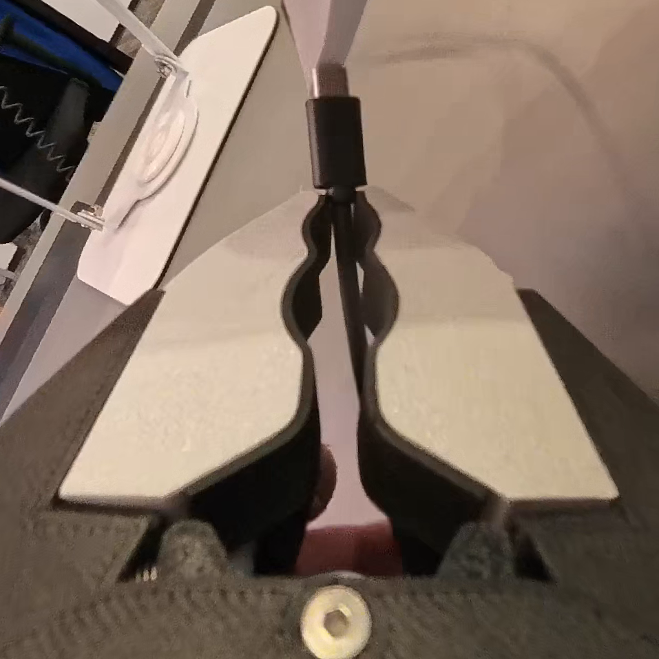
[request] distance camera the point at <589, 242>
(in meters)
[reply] 0.148
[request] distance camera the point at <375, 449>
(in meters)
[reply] 0.075
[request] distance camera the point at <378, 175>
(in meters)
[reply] 0.222
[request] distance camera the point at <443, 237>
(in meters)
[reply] 0.105
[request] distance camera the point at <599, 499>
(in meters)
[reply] 0.066
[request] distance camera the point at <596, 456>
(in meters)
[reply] 0.070
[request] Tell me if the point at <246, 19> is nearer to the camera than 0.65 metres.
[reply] yes
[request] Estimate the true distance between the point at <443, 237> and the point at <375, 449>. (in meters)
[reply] 0.048
